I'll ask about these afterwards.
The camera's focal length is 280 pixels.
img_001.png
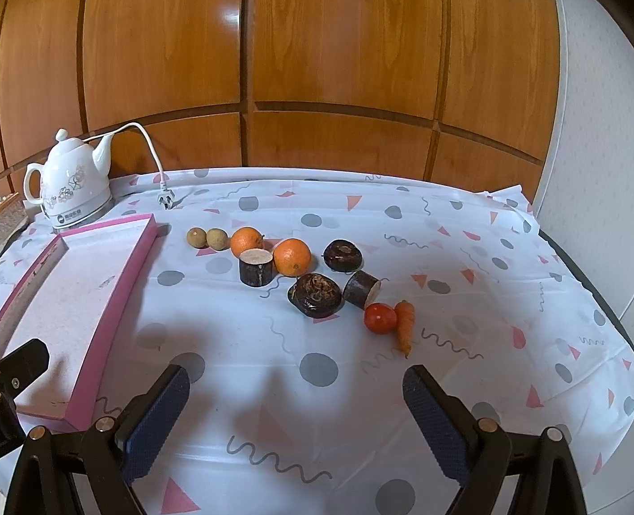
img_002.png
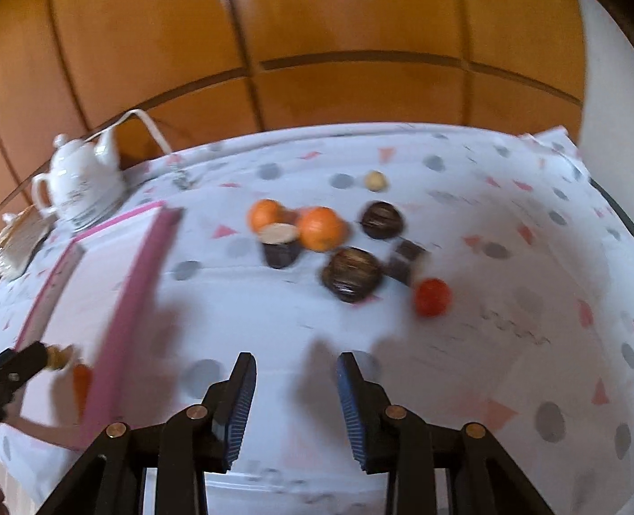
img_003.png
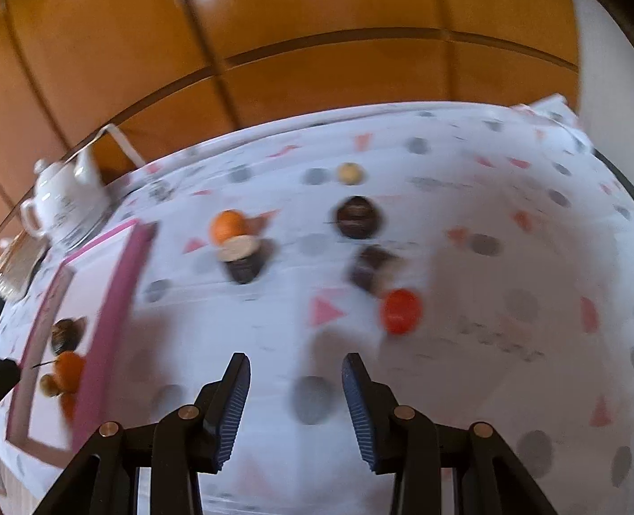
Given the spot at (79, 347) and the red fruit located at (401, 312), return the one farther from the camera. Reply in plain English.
It's the spot at (79, 347).
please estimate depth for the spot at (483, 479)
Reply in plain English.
Roughly 1.7 inches from the viewpoint.
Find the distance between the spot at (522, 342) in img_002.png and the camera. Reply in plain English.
Somewhere near 6.3 inches.
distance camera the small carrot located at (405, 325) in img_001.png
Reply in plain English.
It's roughly 9.2 inches from the lens.
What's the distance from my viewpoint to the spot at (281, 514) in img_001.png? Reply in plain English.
Close to 4.1 inches.
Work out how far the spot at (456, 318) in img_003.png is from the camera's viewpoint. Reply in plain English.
6.7 inches.
